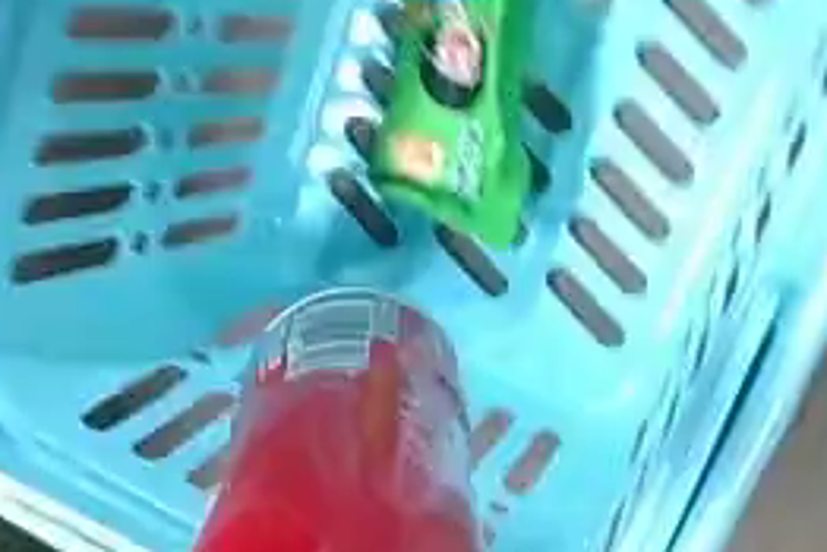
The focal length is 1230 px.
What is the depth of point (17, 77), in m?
0.330
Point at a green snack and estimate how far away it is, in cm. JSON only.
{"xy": [449, 152], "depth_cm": 42.0}
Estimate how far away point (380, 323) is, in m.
0.242
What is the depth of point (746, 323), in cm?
26.1
